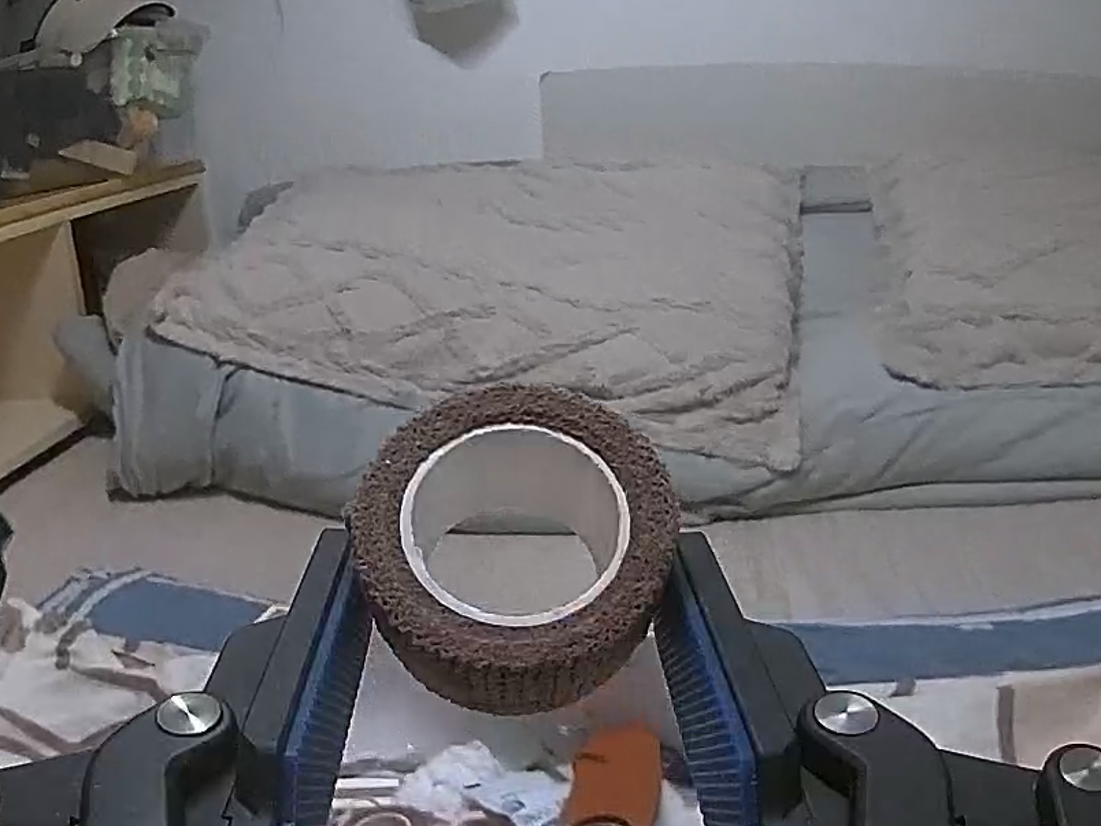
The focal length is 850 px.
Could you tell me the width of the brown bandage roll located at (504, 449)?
about 0.043 m
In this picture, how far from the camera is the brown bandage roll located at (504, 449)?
about 0.123 m
